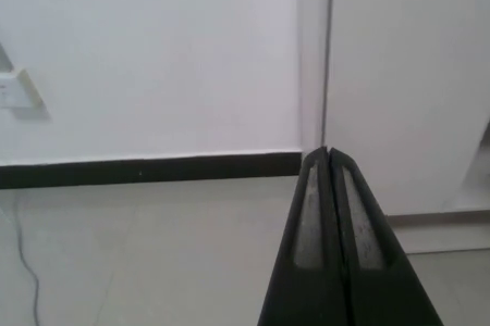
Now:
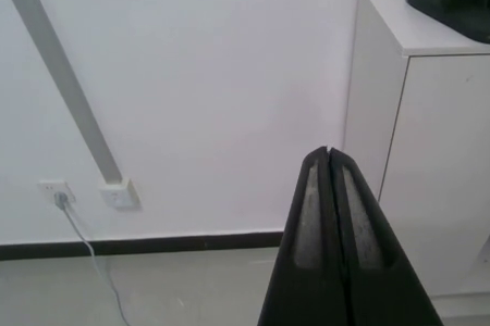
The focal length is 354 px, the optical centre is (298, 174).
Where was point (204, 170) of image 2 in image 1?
[118, 54]
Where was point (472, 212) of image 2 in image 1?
[464, 40]
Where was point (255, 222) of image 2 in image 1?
[197, 140]
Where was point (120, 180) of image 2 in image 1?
[10, 69]
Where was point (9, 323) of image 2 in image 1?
out of view
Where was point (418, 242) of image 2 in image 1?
[391, 103]
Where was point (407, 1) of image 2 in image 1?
out of view
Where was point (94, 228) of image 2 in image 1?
out of view
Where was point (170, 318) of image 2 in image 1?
[82, 258]
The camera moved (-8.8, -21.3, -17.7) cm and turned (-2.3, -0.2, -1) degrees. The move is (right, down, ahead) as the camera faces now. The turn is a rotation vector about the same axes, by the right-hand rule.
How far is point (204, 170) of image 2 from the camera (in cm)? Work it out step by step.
Match in image 1: (118, 54)
Lens distortion: small
Corrected for the turn = (118, 54) rotated by (2.3, 0.2, 1) degrees = (119, 35)
Parallax in y = 35 - 170 = -135 px
Pixels from centre = 35 - 174 = -139 px
Depth = (focal length × move down - pixels from centre × move ahead) / parallax = (354 × (-21.3) - (-139) × (-17.7)) / (-135) = (-7540.2 - 2460.3) / (-135) = -10000.5 / (-135) = 74.1 cm
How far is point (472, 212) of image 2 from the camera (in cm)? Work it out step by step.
Match in image 1: (464, 40)
Lens distortion: small
Corrected for the turn = (464, 40) rotated by (2.3, 0.2, 1) degrees = (471, 26)
Parallax in y = 26 - 212 = -186 px
Pixels from centre = 26 - 174 = -148 px
Depth = (focal length × move down - pixels from centre × move ahead) / parallax = (354 × (-21.3) - (-148) × (-17.7)) / (-186) = (-7540.2 - 2619.6) / (-186) = -10159.8 / (-186) = 54.6 cm
